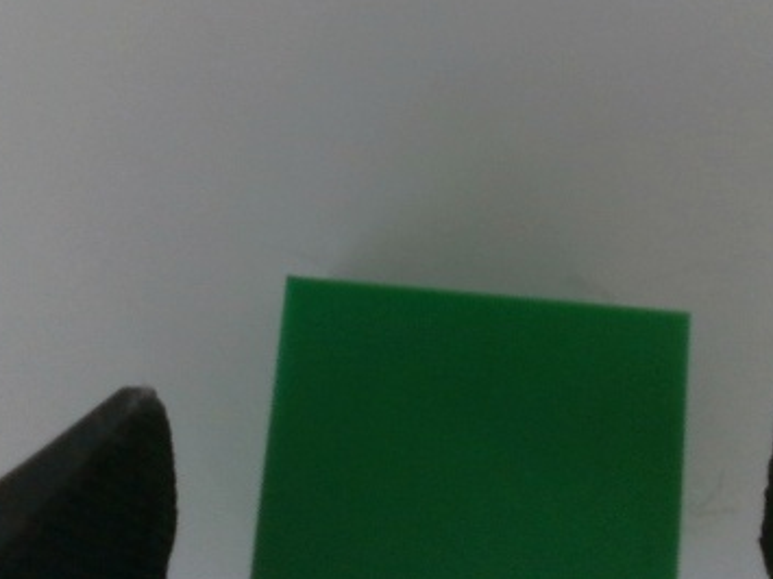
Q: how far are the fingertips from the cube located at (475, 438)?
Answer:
Something like 3 mm.
